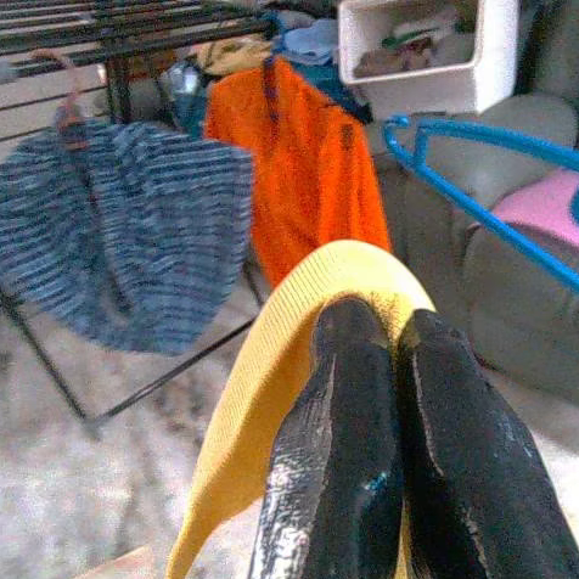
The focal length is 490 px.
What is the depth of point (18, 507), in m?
0.895
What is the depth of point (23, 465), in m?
0.970
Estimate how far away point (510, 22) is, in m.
1.182
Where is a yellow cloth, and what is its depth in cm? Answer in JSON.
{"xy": [270, 371], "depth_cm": 11.1}
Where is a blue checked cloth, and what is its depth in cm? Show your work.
Location: (119, 234)
Edges: (75, 330), (126, 125)
Size in pixels = sqrt((126 - 75)^2 + (330 - 125)^2) = 211 px
Actual size: about 29.9 cm
Depth = focal length * actual size / size in pixels = 490 * 29.9 / 211 = 69.4 cm
